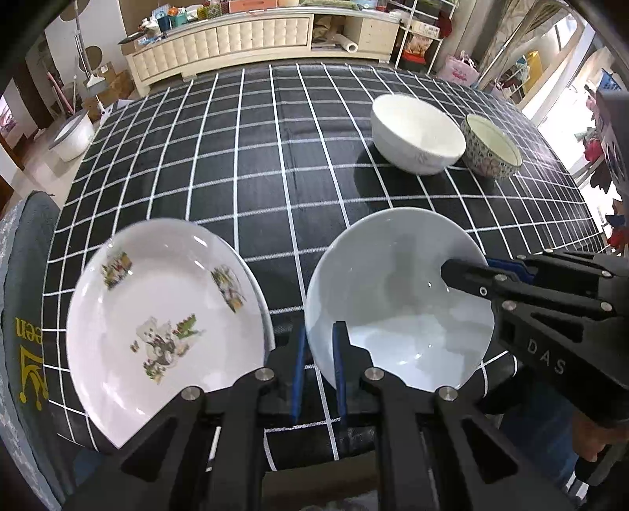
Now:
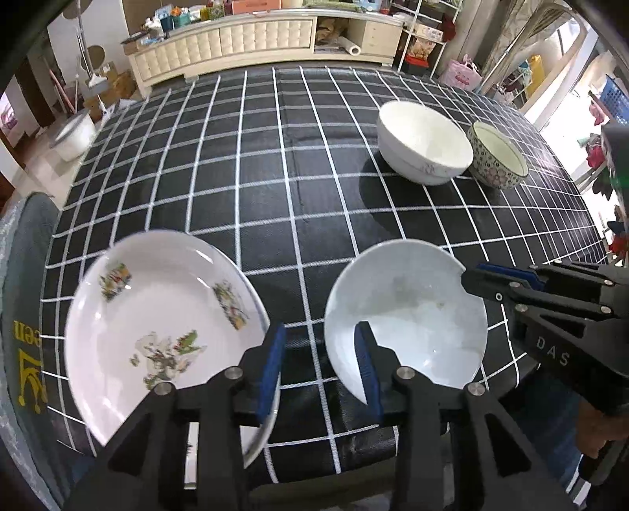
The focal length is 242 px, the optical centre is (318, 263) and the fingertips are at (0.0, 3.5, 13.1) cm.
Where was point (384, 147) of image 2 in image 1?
[377, 139]
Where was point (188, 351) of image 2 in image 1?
[187, 335]
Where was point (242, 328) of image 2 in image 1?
[239, 310]
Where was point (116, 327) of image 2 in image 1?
[117, 315]
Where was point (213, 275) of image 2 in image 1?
[212, 260]
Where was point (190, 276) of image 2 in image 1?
[189, 262]
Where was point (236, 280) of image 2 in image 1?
[235, 264]
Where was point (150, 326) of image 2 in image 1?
[150, 313]
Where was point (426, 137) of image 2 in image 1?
[419, 129]
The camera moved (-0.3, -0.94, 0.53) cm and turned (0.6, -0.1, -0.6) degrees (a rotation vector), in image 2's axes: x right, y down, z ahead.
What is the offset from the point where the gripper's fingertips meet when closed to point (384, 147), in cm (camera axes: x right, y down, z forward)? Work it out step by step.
In image 1: (377, 139)
Lens distortion: too large to triangulate
Estimated depth ≈ 21.5 cm
Right of the camera ≈ 6.6 cm
Down from the camera ≈ -11.6 cm
From the fingertips = (right, down, depth) - fingertips = (6.6, -11.6, 21.5) - (0.0, 3.5, 13.1) = (6.6, -15.1, 8.4) cm
Between the fingers? no
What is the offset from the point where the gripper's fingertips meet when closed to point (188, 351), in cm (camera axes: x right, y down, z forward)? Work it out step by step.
In image 1: (187, 335)
Lens distortion: too large to triangulate
Estimated depth ≈ 14.2 cm
Right of the camera ≈ -9.0 cm
Down from the camera ≈ 6.1 cm
From the fingertips = (right, down, depth) - fingertips = (-9.0, 6.1, 14.2) - (0.0, 3.5, 13.1) = (-9.0, 2.6, 1.1) cm
Between the fingers? no
